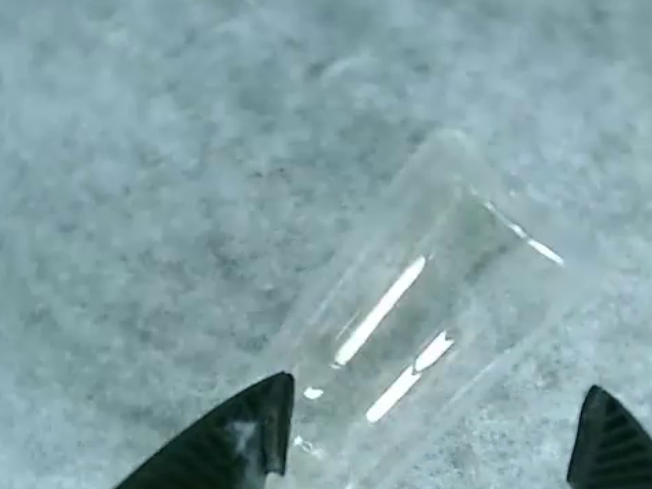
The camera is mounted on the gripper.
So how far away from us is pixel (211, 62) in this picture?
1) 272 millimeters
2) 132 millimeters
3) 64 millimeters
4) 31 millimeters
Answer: 2
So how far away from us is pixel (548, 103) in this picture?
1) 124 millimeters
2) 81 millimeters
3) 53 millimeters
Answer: 1
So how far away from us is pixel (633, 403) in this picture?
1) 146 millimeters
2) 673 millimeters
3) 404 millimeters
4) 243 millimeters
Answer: 1
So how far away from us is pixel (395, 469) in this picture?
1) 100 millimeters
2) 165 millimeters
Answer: 2
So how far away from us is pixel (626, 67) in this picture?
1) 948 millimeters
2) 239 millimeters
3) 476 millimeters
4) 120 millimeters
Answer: 4
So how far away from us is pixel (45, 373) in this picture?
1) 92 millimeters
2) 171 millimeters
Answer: 2
